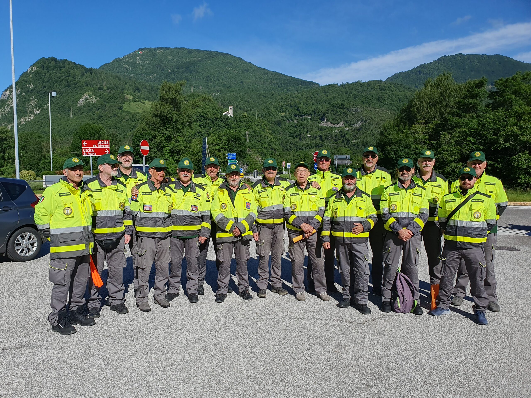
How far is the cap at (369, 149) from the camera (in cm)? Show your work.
Edges: (363, 149), (377, 150)
True span ≈ 18.9 cm
Span in pixels = √((377 - 363)² + (150 - 149)²) = 14 px
Focal length ≈ 400 px
Distance = focal length × true span / span in pixels = 400 × 18.9 / 14 = 540.0 cm
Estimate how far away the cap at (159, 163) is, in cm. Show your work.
Edges: (149, 167), (167, 167)
True span ≈ 21.2 cm
Span in pixels = 167 - 149 = 18 px
Distance = focal length × true span / span in pixels = 400 × 21.2 / 18 = 471.1 cm
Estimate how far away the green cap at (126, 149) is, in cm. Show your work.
Edges: (117, 151), (133, 150)
True span ≈ 19.1 cm
Span in pixels = √((133 - 117)² + (151 - 150)²) = 16 px
Distance = focal length × true span / span in pixels = 400 × 19.1 / 16 = 477.5 cm
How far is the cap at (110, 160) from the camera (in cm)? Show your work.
Edges: (97, 164), (121, 162)
True span ≈ 27.4 cm
Span in pixels = √((121 - 97)² + (164 - 162)²) = 24 px
Distance = focal length × true span / span in pixels = 400 × 27.4 / 24 = 456.7 cm
